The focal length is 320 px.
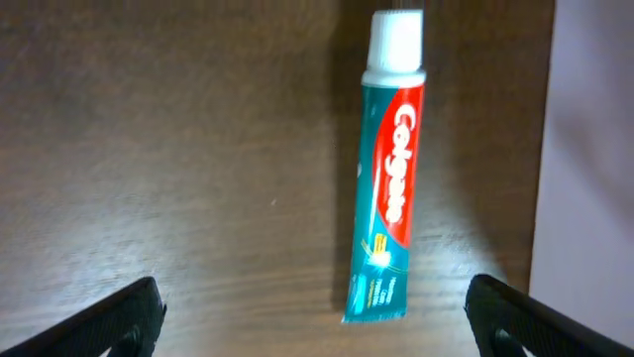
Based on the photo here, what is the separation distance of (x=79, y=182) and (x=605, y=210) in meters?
0.244

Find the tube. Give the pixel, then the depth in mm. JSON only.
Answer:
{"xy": [388, 169], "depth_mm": 120}

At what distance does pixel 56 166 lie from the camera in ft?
0.455

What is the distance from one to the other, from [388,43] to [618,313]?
0.656ft

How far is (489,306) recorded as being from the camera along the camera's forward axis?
0.275 feet

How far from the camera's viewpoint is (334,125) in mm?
134

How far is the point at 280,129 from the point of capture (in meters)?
0.134

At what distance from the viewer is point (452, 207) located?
15.0 centimetres

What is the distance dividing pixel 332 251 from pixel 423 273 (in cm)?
4.9

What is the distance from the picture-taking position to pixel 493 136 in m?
0.137

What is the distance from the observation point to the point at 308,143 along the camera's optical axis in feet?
0.449

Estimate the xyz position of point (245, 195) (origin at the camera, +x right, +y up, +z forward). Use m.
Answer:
(-0.033, -0.007, 0.146)

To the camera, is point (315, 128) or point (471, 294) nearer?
point (471, 294)

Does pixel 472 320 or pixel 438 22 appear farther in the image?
pixel 438 22

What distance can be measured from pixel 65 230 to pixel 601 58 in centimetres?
24.3

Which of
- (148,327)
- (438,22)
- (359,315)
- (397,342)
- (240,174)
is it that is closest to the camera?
(148,327)

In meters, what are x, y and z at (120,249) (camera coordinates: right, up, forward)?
(-0.096, -0.034, 0.156)

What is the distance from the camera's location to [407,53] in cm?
10.5
